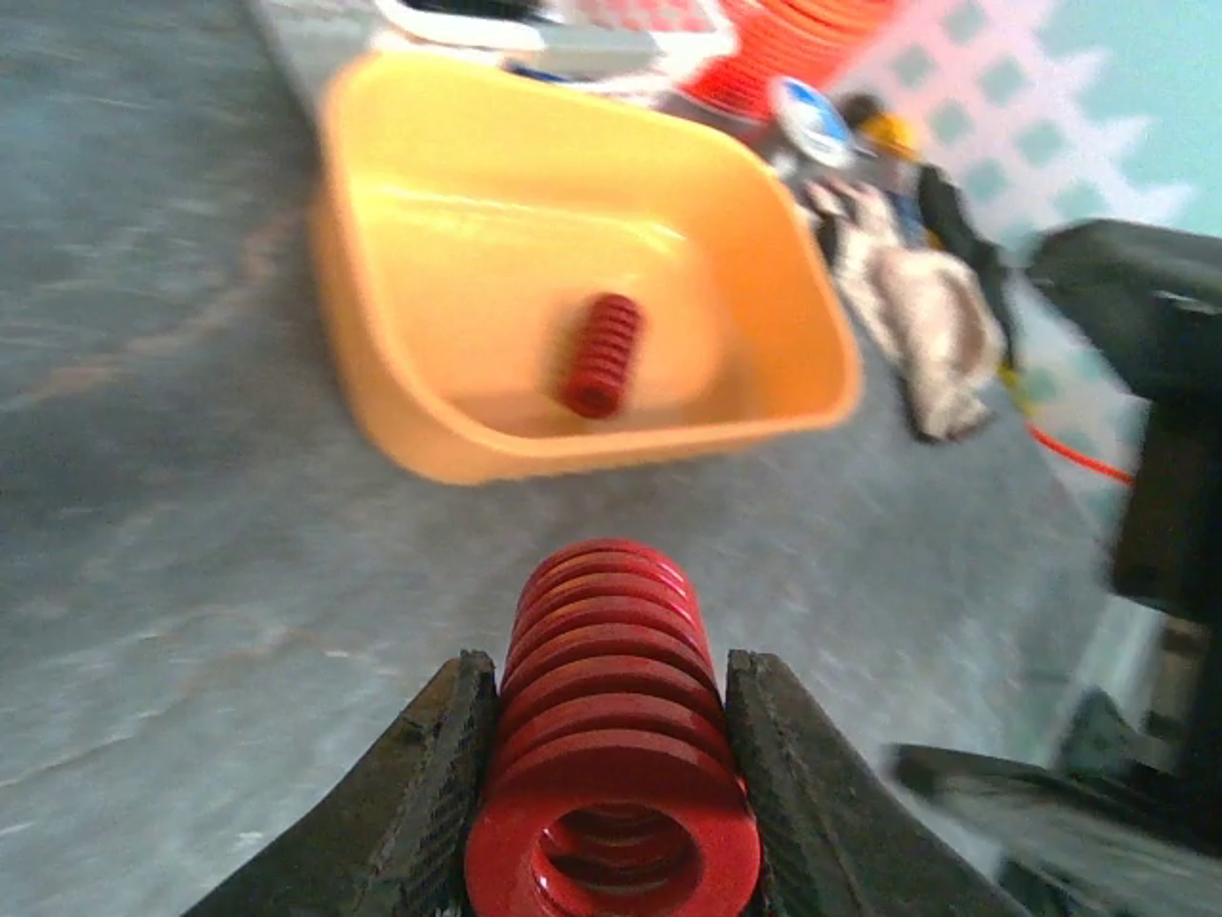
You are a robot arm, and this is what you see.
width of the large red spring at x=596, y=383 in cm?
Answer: The large red spring at x=596, y=383 is approximately 2.6 cm in width.
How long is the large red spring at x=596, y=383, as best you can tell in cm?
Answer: The longest side of the large red spring at x=596, y=383 is approximately 6.1 cm.
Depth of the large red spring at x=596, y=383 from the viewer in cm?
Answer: Along the camera's viewing axis, the large red spring at x=596, y=383 is 32.5 cm out.
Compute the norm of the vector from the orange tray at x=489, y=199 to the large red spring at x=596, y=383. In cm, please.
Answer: The straight-line distance between the orange tray at x=489, y=199 and the large red spring at x=596, y=383 is 11.2 cm.
